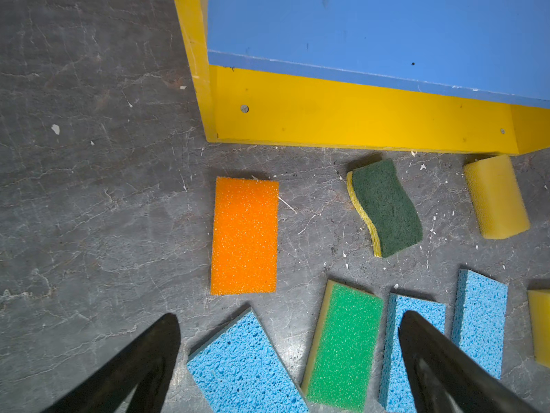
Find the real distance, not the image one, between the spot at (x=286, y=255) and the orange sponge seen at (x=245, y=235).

5.8 centimeters.

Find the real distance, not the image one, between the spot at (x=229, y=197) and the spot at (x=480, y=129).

40.4 centimeters.

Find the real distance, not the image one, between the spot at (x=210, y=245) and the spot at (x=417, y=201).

28.7 centimeters.

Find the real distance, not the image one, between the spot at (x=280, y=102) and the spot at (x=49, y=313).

30.8 centimeters.

